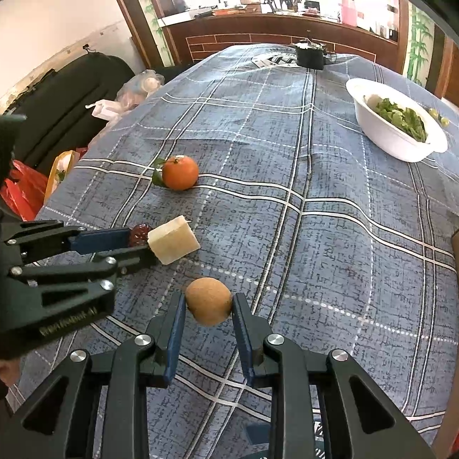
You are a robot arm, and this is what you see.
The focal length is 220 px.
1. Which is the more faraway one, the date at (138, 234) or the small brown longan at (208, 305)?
the date
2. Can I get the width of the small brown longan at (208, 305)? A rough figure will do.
1in
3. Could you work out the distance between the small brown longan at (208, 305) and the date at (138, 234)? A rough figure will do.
4in
